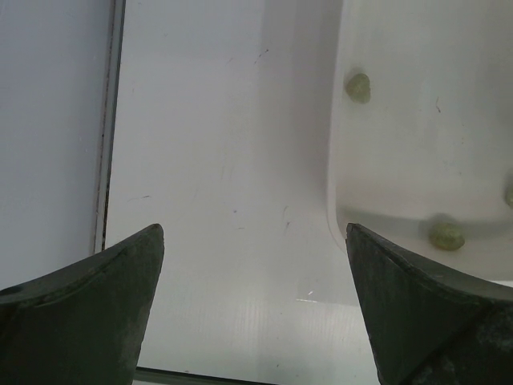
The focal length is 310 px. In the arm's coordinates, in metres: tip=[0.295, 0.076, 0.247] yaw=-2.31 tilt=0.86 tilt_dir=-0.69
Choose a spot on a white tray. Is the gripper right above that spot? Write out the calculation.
White tray: pixel (421, 156)
Spot straight below the gripper: (267, 205)
Offset right in the picture ≈ 0.184 m
Offset up in the picture ≈ 0.058 m
Picture right, in the arm's axes = (cos(yaw), sin(yaw)) = (cos(-2.31), sin(-2.31)) = (-0.674, -0.739)
Picture up, in the arm's axes = (-sin(yaw), cos(yaw)) = (0.739, -0.674)
Move = offset right · picture right + offset up · picture up = 0.184 · (-0.674, -0.739) + 0.058 · (0.739, -0.674) = (-0.081, -0.175) m
Goal = tip + move = (0.295, 0.076) + (-0.081, -0.175) = (0.214, -0.099) m
Length of the move = √((-0.081)² + (-0.175)²) = 0.193 m
Lined up (within 0.02 m)? 0.193 ≥ 0.02, so no
